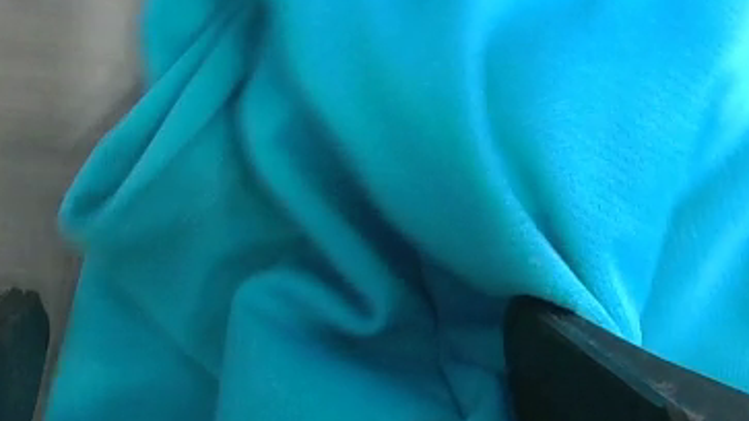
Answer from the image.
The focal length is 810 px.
What distance is the teal-turquoise cloth t-shirt @ (496, 69) from the robot's fingertips in cm?
=> 5.9
